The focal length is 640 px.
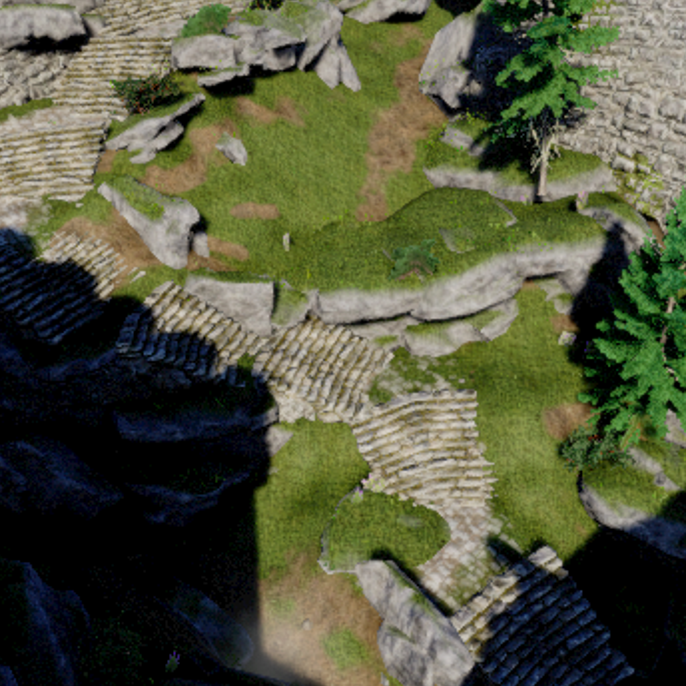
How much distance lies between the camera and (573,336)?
21812 millimetres

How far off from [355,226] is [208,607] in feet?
50.9

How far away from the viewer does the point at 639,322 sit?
19.3 meters

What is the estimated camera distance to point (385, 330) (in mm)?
23866

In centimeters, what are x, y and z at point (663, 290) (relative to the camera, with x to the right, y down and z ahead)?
(882, -131, 1785)

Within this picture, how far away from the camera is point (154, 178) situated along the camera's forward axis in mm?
24869

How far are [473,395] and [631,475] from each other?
18.0ft

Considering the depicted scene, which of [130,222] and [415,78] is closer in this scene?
[130,222]

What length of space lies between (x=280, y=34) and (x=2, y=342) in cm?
1656

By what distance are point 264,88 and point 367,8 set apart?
8852mm

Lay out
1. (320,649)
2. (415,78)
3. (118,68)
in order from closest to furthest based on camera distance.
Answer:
(320,649) < (118,68) < (415,78)

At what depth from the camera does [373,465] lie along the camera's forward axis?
20.4 meters

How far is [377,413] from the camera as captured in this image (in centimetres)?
2115

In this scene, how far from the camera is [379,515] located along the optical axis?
19.3 metres

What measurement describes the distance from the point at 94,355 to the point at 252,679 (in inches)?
414

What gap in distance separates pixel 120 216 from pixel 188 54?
7.27 m

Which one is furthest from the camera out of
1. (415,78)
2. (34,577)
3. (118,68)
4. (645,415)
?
(415,78)

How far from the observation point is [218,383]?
20.5 m

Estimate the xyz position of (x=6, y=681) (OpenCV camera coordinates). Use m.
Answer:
(-6.58, 6.63, 11.69)

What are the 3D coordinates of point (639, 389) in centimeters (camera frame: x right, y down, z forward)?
(882, 151, 1881)

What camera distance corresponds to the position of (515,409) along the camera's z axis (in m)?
20.7

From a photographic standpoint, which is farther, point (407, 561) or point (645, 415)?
point (645, 415)

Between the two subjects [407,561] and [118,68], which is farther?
[118,68]
